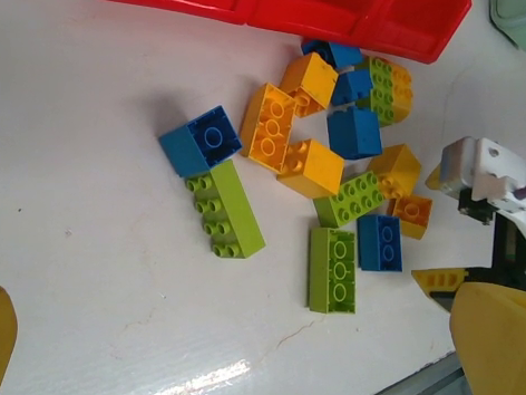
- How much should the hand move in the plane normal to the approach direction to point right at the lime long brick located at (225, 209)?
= left: 0.2 centimetres; down: 8.7 centimetres
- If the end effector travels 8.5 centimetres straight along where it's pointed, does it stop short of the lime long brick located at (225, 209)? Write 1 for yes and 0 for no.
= 1
